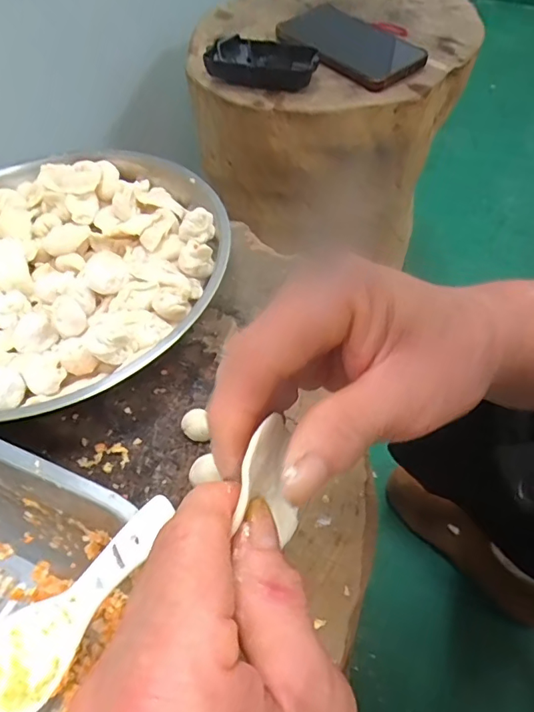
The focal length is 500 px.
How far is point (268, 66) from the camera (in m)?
0.481
